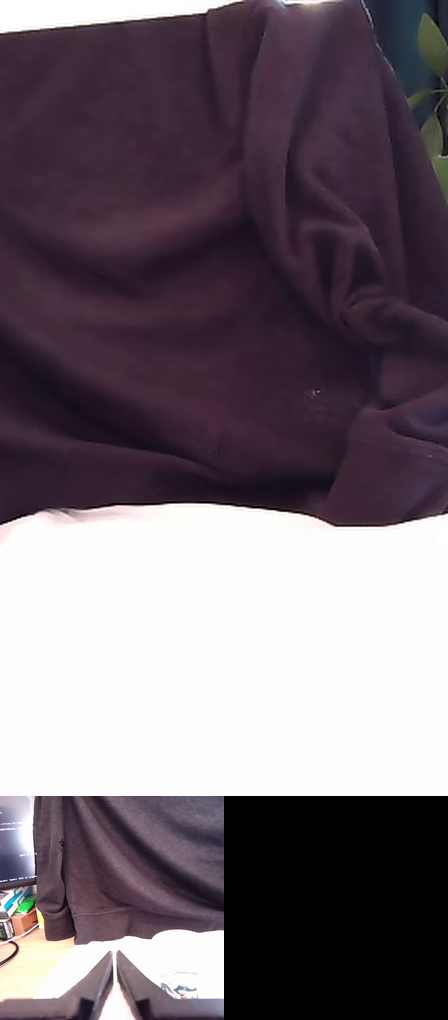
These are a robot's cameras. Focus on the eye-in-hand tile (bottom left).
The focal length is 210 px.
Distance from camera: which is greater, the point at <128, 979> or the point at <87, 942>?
the point at <87, 942>

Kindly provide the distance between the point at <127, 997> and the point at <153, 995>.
1.4cm

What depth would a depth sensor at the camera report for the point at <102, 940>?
48.0cm

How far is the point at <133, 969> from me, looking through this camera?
10.3cm

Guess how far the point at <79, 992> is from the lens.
8.3cm

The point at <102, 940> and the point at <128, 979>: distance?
39.0cm

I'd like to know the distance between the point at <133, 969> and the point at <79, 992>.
3.1cm

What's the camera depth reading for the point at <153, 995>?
8.0cm

